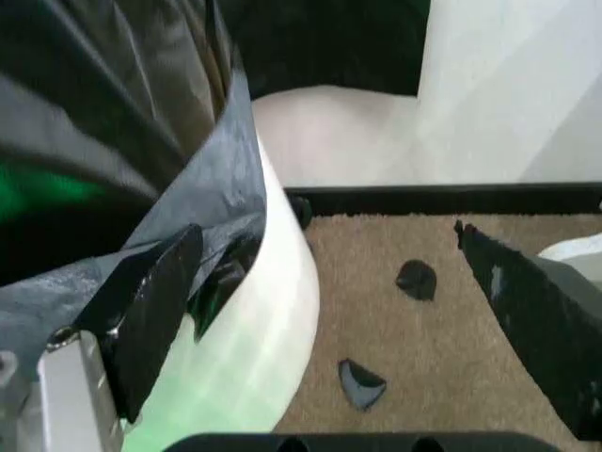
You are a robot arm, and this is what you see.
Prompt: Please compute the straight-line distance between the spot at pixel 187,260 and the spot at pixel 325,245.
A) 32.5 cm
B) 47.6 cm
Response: B) 47.6 cm

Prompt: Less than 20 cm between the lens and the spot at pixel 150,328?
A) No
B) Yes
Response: B) Yes

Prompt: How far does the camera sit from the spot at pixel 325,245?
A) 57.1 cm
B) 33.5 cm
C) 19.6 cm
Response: A) 57.1 cm

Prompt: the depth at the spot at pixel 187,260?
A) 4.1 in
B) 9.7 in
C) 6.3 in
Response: A) 4.1 in

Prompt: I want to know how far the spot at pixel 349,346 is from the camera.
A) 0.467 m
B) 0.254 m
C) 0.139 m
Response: A) 0.467 m

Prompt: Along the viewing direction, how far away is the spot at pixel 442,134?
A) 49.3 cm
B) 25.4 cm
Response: A) 49.3 cm

